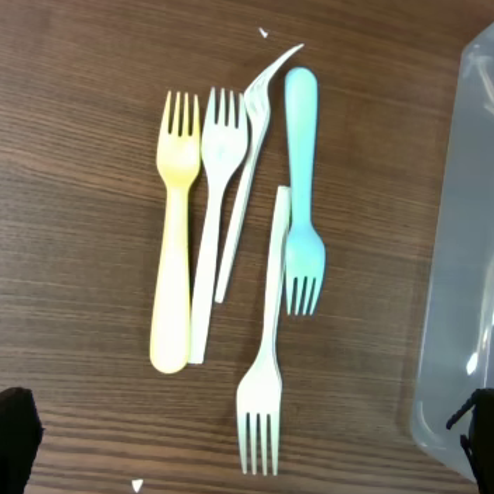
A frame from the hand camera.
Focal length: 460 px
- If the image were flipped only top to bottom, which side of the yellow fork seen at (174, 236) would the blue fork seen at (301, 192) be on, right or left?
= right
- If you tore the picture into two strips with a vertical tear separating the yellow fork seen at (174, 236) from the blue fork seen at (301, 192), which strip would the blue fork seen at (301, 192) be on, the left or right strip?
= right
